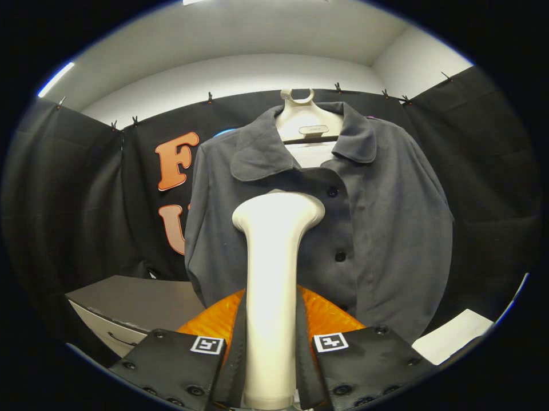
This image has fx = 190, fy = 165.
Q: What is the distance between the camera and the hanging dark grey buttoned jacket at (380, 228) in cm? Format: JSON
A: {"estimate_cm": 26.8}
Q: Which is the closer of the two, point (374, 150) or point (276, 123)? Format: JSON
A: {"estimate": "point (374, 150)"}
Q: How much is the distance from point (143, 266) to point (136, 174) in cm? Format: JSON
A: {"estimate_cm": 78.0}
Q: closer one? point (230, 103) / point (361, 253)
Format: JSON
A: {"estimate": "point (361, 253)"}
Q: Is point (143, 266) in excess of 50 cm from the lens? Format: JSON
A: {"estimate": true}
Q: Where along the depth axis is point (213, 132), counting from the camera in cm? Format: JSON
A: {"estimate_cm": 107.8}
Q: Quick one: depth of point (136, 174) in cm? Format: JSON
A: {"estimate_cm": 107.8}
